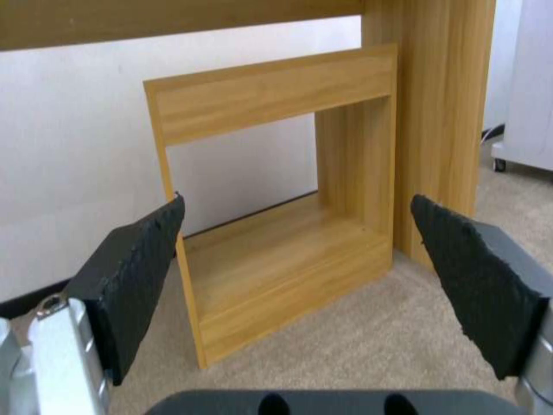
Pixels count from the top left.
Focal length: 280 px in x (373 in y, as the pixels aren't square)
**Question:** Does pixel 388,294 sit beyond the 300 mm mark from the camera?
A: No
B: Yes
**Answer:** B

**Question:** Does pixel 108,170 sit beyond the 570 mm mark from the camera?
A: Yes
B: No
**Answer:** A

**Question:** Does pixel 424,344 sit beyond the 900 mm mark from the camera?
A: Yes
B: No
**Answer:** B

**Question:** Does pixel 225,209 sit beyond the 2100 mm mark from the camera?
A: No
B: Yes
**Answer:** A

